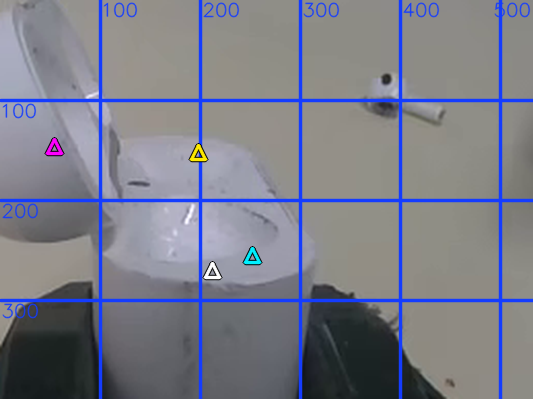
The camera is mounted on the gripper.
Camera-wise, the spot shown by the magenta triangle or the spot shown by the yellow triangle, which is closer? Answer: The spot shown by the magenta triangle
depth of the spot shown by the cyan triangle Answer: About 7.2 cm
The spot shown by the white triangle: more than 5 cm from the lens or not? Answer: Yes
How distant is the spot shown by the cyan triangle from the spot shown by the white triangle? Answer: About 0.5 cm
